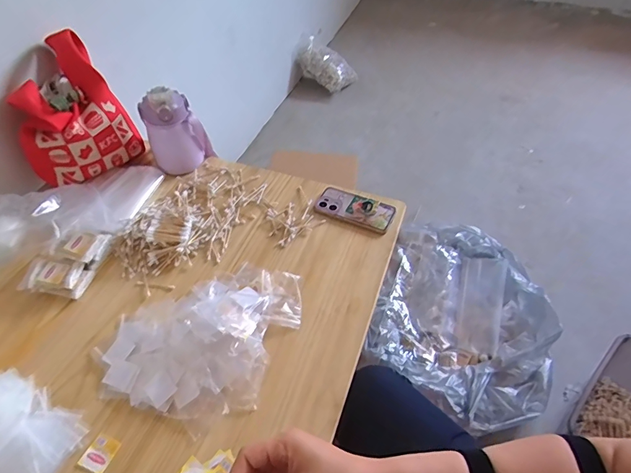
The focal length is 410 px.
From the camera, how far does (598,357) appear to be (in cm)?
117.8

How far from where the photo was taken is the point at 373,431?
24.14 inches

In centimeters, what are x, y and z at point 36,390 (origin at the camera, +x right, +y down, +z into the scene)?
(-40.8, 22.6, 61.5)

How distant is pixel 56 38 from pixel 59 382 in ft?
2.194

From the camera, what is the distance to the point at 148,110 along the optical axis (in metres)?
0.861

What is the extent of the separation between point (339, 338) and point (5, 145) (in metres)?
0.757

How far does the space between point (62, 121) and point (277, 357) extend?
0.624 metres

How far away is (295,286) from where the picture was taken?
719 mm

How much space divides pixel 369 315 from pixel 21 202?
0.658 meters

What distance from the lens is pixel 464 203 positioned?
5.430ft

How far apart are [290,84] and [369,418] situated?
1.970 m

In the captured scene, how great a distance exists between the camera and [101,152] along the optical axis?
2.931ft

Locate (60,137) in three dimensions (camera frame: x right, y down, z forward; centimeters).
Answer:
(-50.6, -19.7, 83.9)

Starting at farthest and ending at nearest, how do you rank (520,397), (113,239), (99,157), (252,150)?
(252,150), (520,397), (99,157), (113,239)

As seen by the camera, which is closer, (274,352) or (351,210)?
(274,352)

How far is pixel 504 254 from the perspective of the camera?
1.253 metres

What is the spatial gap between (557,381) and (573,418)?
0.107 meters

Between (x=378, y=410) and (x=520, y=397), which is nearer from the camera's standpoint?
(x=378, y=410)

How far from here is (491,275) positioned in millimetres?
1180

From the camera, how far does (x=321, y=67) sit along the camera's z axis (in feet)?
7.441

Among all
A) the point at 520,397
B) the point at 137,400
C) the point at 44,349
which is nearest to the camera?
the point at 137,400

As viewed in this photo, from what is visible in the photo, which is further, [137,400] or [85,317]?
[85,317]

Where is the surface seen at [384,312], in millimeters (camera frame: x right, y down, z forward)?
(192, 209, 1122)
